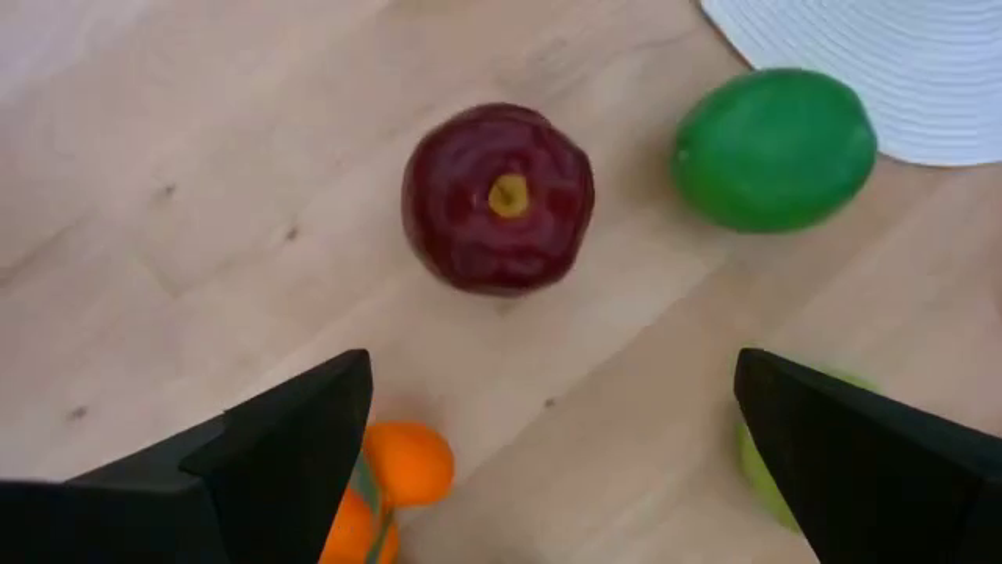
From the image, the width of the dark red apple is estimated at 61 millimetres.
A string stretched from the dark red apple at x=498, y=199 to the green lime at x=775, y=149 would measure 113 millimetres.
A grasp on the green lime requires a jaw opening of about 81 millimetres.
